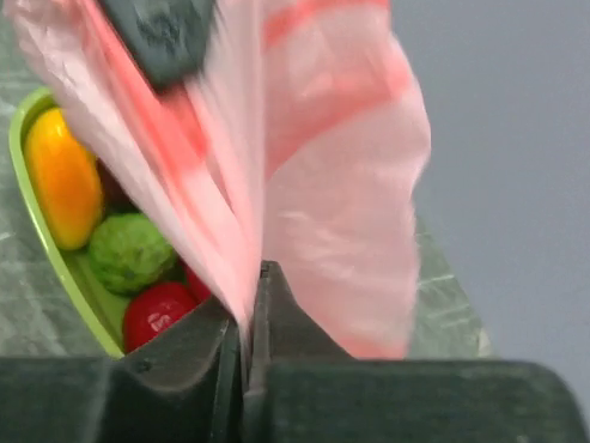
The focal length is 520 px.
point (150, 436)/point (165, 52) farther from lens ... point (165, 52)
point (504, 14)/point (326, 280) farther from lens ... point (504, 14)
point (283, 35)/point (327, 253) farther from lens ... point (327, 253)
